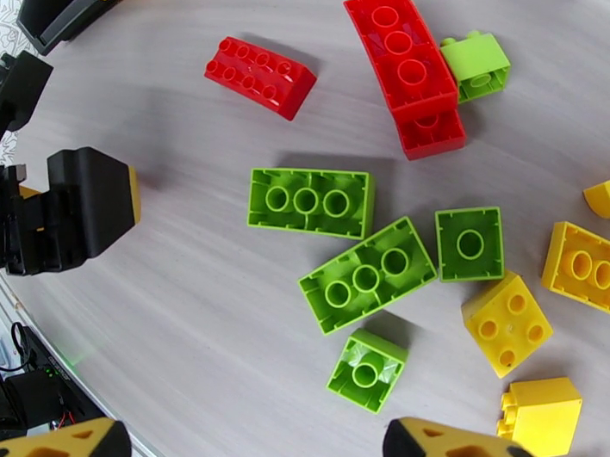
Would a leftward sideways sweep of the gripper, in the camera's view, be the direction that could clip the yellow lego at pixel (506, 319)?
no
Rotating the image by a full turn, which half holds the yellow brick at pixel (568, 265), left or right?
right
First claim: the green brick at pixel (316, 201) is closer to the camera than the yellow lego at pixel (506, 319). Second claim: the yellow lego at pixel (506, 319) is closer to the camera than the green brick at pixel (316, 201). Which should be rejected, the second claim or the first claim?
the first claim
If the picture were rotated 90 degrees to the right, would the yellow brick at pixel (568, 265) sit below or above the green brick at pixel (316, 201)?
below
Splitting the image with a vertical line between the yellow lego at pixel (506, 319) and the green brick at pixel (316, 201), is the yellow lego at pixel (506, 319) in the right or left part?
right
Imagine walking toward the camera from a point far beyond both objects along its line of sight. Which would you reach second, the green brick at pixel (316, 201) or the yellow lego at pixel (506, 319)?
the yellow lego
